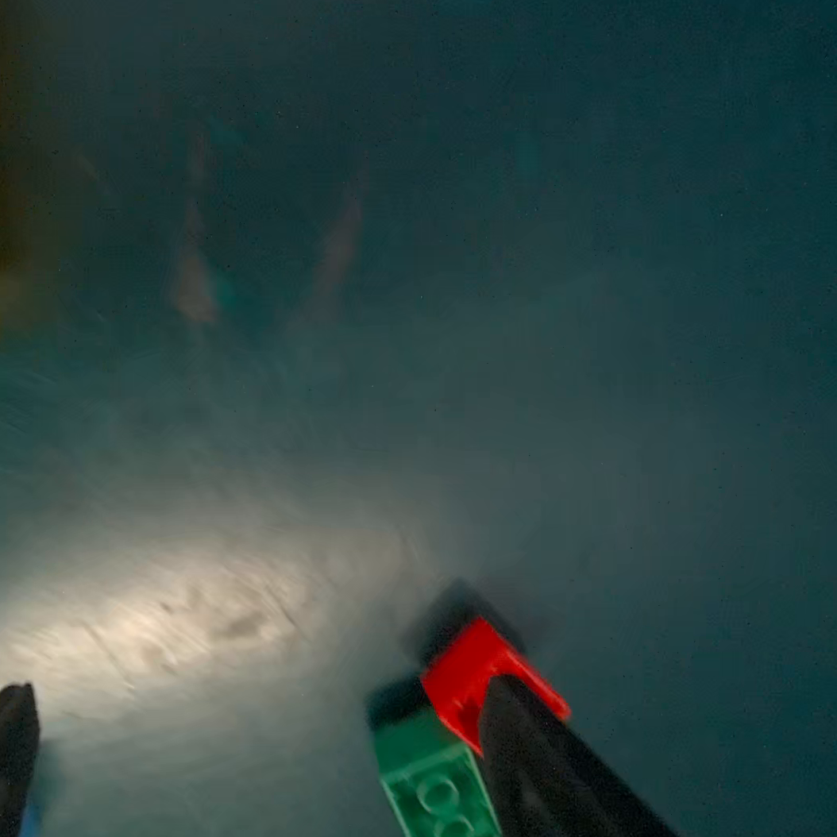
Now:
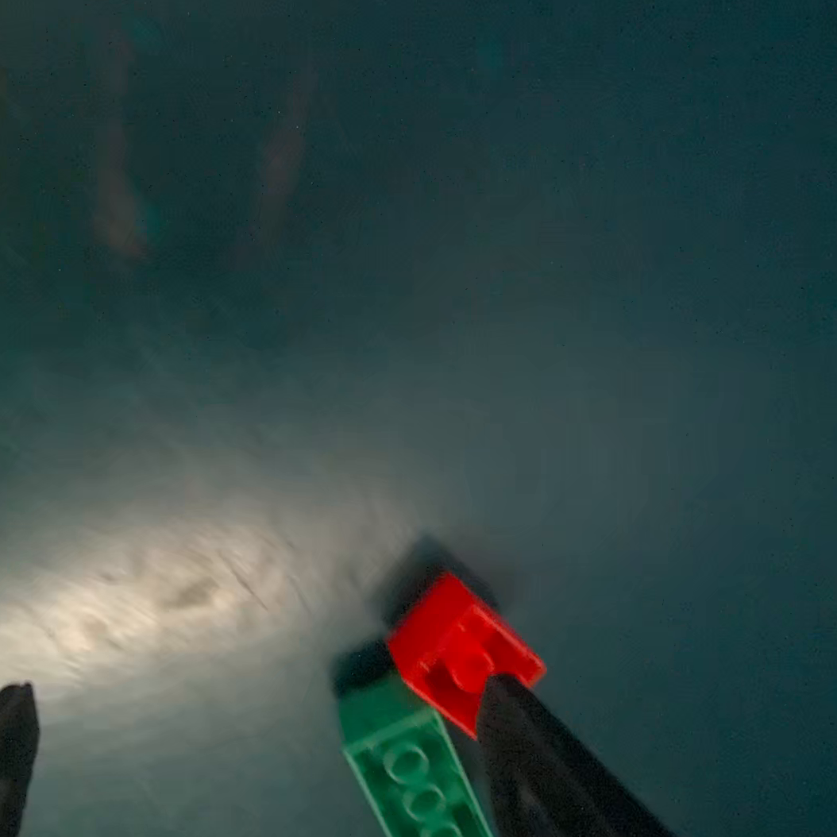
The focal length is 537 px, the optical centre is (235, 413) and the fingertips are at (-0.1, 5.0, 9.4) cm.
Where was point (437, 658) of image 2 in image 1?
[468, 697]
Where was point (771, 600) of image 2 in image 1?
[787, 655]
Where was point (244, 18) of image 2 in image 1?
[311, 122]
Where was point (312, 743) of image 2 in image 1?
[348, 771]
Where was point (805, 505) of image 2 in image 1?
[819, 566]
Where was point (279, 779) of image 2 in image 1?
[316, 803]
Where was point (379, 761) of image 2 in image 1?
[412, 791]
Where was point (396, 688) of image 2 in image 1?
[430, 723]
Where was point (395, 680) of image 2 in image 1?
[429, 716]
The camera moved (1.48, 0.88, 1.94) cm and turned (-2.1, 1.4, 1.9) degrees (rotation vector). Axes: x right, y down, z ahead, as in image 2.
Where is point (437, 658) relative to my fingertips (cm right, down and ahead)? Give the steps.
Match in image 1: (468, 697)
Lens distortion: small
Without the rotation = (468, 697) rotated by (2.1, -1.4, -1.9) degrees = (457, 662)
Shift in x = 457 − 437 = 20 px
Pixels from centre = 457 − 235 = 222 px
Depth = (focal length × move right − pixels from centre × move ahead) ÷ shift = (537 × 1.48 − 222 × 1.94) ÷ 20 = (794.76 − 430.68) ÷ 20 = 364.08 ÷ 20 = 18.2 cm
Right of the camera ≈ 6.9 cm
Down from the camera ≈ 7.8 cm
Offset = (right, down, depth) − fingertips = (6.9, 7.8, 18.2) − (-0.1, 5.0, 9.4) = (7.0, 2.8, 8.8) cm
Would closing now pinch that exact spot? no
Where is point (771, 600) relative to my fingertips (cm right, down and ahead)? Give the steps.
Match in image 1: (787, 655)
Lens distortion: small
Without the rotation = (787, 655) rotated by (2.1, -1.4, -1.9) degrees = (760, 609)
Shift in x = 760 − 771 = -11 px
Pixels from centre = 760 − 235 = 525 px
Depth = (focal length × move right − pixels from centre × move ahead) ÷ shift = (537 × 1.48 − 525 × 1.94) ÷ (-11) = (794.76 − 1018.5) ÷ (-11) = -223.74 ÷ (-11) = 20.3 cm
Right of the camera ≈ 20.3 cm
Down from the camera ≈ 6.7 cm
Offset = (right, down, depth) − fingertips = (20.3, 6.7, 20.3) − (-0.1, 5.0, 9.4) = (20.4, 1.7, 10.9) cm
Would closing now pinch that exact spot? no
